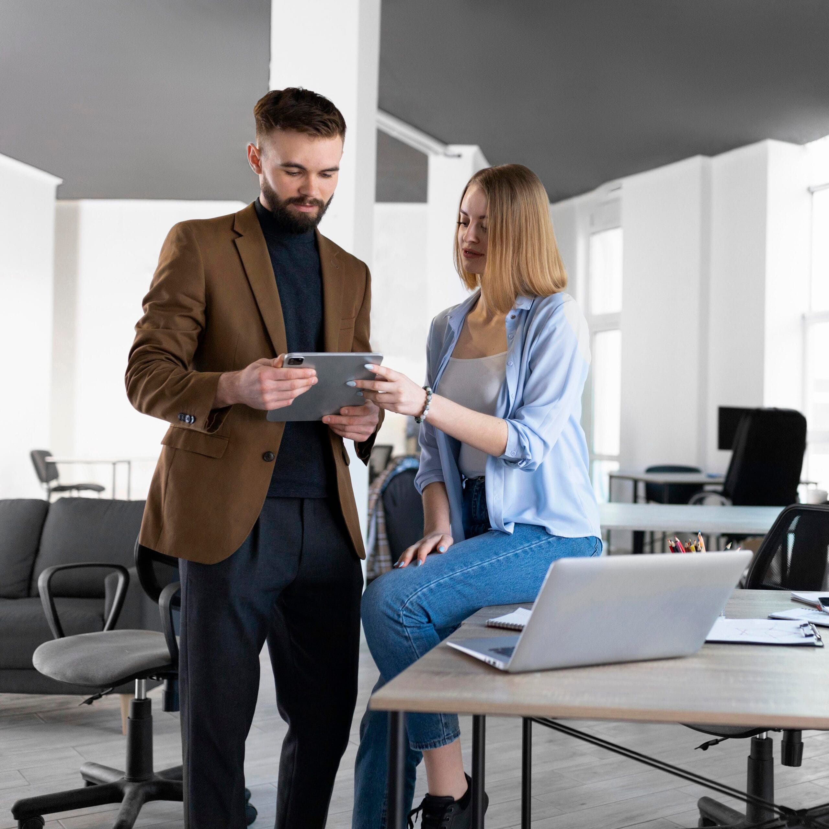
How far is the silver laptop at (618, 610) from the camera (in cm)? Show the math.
Edges: (448, 639), (720, 612)
True size ≈ 34.2 cm
Size in the image = √((720 - 448)² + (639 - 612)²) = 273 px
Focal length ≈ 900 px
Depth = focal length · true size / size in the image = 900 · 34.2 / 273 = 112.7 cm
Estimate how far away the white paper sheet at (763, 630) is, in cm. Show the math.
Edges: (709, 631), (820, 636)
True size ≈ 17.2 cm
Size in the image = √((820 - 709)² + (636 - 631)²) = 111 px
Depth = focal length · true size / size in the image = 900 · 17.2 / 111 = 139.5 cm
